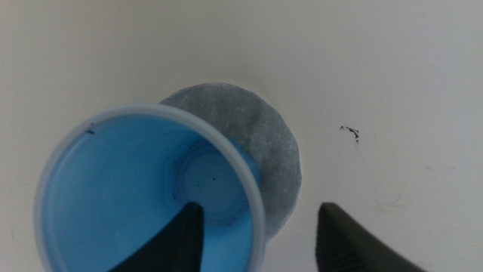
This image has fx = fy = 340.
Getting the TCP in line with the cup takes 2.1 inches to the left and 0.1 inches up.
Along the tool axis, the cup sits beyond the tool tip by 2.0 inches.
